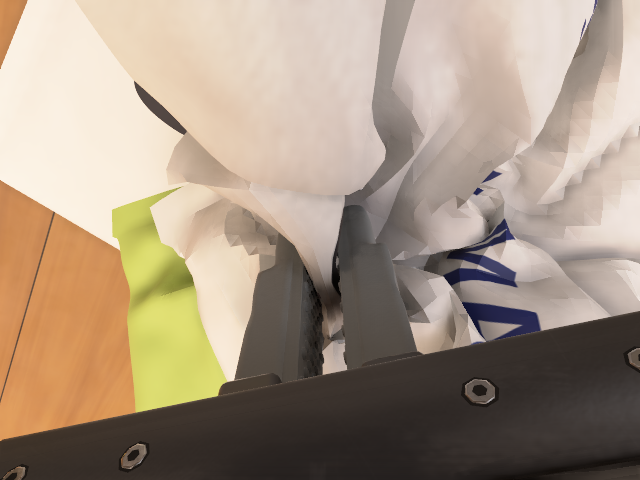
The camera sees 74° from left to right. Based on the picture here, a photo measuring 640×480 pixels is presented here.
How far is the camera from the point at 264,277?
0.12 metres

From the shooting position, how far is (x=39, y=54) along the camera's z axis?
0.941ft

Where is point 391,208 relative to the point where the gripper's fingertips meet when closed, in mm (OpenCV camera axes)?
(23, -10, 0)

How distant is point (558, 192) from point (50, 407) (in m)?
0.53

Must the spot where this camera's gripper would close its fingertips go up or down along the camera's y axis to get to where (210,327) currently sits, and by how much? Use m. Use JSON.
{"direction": "down", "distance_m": 0.037}

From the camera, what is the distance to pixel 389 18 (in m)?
0.11

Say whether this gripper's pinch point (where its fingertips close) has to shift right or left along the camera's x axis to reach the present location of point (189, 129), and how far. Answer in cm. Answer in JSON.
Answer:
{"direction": "left", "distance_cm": 3.6}

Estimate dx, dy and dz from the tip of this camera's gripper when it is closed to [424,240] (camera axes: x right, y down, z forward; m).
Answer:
(0.033, 0.001, -0.009)

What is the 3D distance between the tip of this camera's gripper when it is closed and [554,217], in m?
0.09

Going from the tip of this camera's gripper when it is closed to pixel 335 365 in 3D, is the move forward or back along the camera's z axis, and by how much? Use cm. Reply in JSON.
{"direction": "back", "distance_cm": 2.1}

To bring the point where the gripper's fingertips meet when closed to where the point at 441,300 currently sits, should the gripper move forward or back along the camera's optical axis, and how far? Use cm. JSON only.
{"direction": "back", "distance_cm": 1.8}

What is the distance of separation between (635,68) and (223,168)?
14.5cm

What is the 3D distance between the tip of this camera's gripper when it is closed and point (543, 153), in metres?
0.09

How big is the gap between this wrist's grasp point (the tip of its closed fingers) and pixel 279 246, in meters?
0.02

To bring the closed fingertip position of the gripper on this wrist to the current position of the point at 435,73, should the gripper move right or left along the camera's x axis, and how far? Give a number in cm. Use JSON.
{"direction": "right", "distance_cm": 2.9}

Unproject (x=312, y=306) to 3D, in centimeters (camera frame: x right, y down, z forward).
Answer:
(-0.2, 1.9, 11.9)

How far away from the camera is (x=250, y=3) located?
2.75 inches

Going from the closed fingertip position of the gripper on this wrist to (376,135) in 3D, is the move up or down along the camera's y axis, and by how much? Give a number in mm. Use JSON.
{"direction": "up", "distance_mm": 25}

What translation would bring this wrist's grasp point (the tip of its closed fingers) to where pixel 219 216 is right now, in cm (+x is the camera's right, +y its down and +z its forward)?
(-4.3, -0.8, 1.8)

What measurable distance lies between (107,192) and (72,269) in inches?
3.88
